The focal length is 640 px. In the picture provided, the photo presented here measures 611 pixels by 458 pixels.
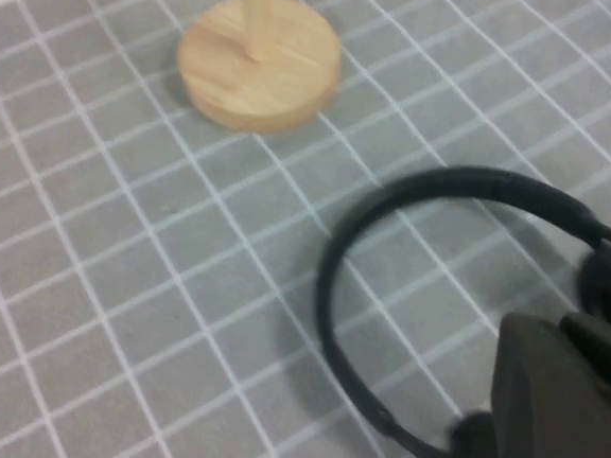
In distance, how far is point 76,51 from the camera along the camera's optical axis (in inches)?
19.48

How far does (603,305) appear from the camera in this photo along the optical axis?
0.37 metres

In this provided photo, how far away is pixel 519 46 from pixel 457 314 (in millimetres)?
234

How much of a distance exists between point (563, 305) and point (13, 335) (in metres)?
0.33

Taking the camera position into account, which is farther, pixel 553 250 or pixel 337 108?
pixel 337 108

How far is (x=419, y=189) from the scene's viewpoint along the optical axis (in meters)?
0.41

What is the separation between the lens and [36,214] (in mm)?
427

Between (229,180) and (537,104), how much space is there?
228 millimetres

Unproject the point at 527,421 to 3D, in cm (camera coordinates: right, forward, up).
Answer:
(3.2, 9.5, -2.8)

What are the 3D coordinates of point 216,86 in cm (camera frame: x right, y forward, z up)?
(-6.3, 45.5, 10.1)

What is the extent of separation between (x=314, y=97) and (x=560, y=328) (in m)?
0.36

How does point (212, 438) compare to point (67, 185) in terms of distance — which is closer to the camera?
point (212, 438)

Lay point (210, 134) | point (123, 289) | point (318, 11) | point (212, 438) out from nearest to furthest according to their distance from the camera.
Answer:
point (212, 438) → point (123, 289) → point (210, 134) → point (318, 11)

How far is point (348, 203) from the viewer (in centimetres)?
42.8

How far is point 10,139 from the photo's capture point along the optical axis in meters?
0.46

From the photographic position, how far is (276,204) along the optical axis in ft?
1.41

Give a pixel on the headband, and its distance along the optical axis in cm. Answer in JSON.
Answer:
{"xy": [435, 183], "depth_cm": 40.6}

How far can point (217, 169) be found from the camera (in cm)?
44.3
